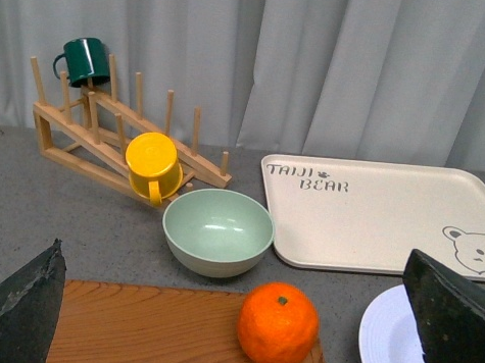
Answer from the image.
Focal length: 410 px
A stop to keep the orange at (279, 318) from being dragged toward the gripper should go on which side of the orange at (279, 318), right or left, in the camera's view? left
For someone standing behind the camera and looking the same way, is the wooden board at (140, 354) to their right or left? left
